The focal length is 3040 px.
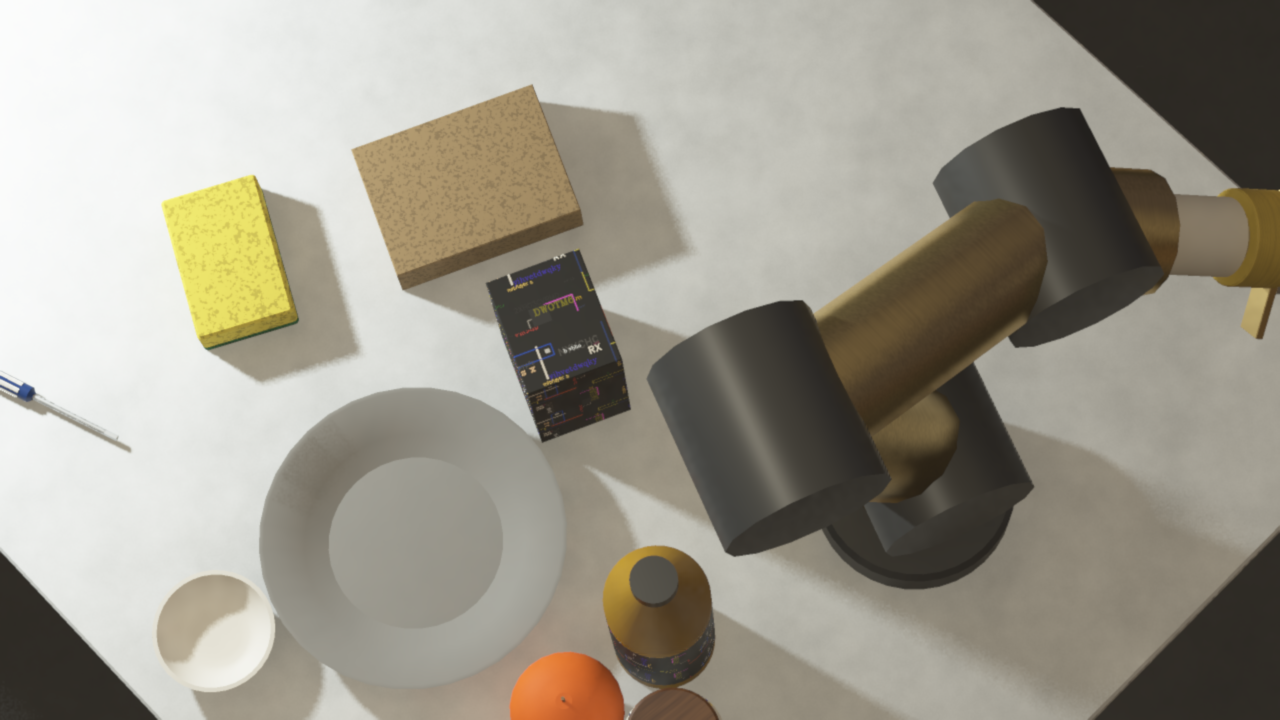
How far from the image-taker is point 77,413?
2113 mm

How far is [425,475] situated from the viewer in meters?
2.086

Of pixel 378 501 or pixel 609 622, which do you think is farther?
pixel 378 501

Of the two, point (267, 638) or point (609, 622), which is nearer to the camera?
point (609, 622)

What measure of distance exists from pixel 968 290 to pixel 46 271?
712 mm

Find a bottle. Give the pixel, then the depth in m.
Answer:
(660, 616), 1.888 m

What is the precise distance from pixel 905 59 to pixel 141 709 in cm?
99.5

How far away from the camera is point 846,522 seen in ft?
6.669

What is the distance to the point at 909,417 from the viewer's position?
1.820 m

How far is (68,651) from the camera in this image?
273.5cm

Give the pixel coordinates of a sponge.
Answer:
(229, 262)

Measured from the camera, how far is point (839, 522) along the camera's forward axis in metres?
2.033

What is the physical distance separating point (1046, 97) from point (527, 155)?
0.369 meters

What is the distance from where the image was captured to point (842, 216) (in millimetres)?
2129

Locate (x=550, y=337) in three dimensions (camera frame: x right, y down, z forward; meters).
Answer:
(-0.058, -0.015, 1.981)

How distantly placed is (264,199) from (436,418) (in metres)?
0.206

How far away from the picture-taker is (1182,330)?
2.096 metres

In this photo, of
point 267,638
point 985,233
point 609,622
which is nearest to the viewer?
point 985,233

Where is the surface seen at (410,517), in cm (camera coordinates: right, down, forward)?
(-15.7, 10.8, 207.8)
